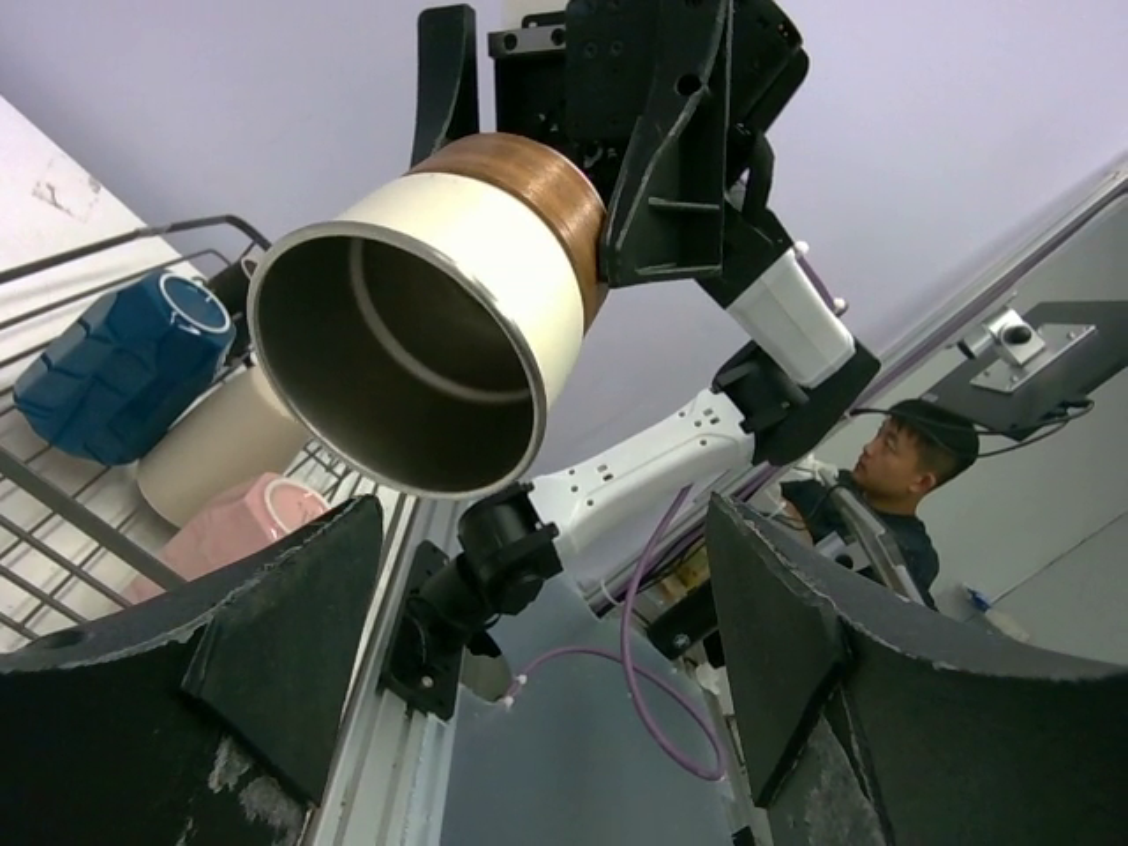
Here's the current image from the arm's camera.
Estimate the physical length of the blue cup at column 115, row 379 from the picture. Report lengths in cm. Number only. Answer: 12.8
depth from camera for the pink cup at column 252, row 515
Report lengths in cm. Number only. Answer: 34.5
